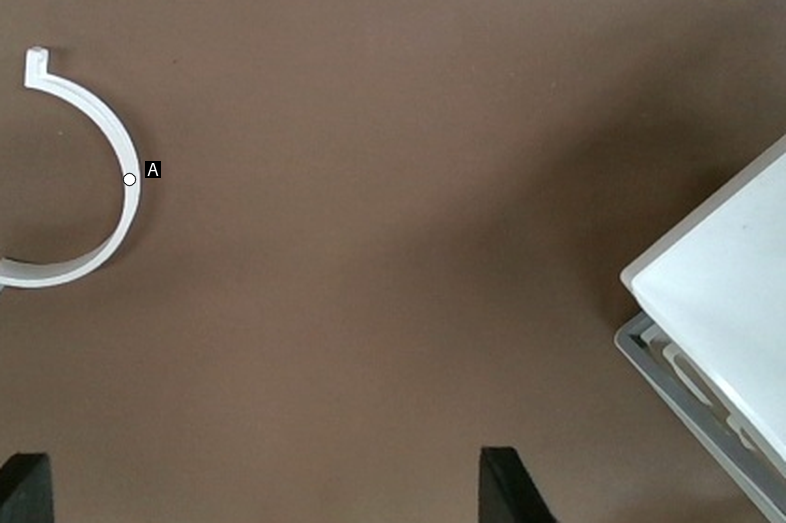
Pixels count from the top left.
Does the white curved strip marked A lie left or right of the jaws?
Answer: Left
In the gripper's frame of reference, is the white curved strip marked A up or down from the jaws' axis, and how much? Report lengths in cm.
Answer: 3.9 cm up
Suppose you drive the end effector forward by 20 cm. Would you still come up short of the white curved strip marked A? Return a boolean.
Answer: True
